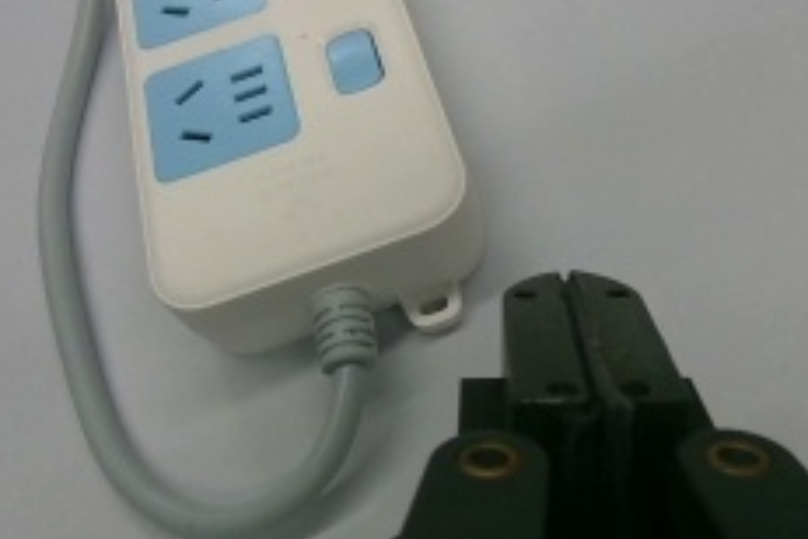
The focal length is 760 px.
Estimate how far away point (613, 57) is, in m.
0.204
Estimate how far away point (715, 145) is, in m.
0.188
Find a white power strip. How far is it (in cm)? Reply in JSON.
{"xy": [306, 194], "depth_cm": 16.1}
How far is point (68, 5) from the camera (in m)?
0.243
